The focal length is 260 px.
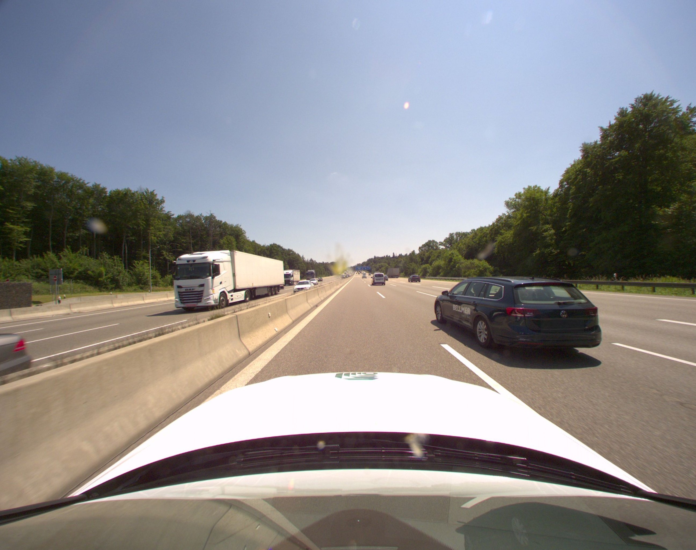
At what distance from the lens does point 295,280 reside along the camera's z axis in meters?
69.6

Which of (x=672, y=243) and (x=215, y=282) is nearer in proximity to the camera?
(x=215, y=282)

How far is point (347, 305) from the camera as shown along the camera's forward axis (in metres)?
13.2

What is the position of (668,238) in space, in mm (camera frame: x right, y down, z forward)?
(32137, -3553, 26520)

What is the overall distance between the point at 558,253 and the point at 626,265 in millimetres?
8277

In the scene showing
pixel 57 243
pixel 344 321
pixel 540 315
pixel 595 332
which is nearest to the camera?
pixel 595 332

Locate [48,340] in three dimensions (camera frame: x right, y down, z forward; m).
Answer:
(-5.23, 1.14, 4.47)

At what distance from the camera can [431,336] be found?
20.7ft

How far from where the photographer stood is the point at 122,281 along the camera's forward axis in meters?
51.3

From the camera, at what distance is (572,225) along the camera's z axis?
35646 mm

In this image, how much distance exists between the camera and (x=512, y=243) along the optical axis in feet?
160

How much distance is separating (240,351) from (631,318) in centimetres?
1127

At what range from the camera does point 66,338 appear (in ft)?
15.5

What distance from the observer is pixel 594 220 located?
34.8m

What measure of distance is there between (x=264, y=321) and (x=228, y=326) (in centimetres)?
180

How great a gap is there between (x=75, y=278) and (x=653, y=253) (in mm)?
87753

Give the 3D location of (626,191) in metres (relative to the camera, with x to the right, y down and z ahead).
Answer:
(30.10, -8.85, 28.67)

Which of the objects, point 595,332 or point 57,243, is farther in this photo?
point 57,243

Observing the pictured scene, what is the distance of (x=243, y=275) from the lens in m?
20.8

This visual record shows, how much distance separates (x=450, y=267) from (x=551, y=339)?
68.3 m

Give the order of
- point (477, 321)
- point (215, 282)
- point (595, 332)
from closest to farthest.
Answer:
point (595, 332) → point (477, 321) → point (215, 282)

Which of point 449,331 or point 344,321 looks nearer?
point 449,331

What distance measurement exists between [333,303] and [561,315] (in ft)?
38.5
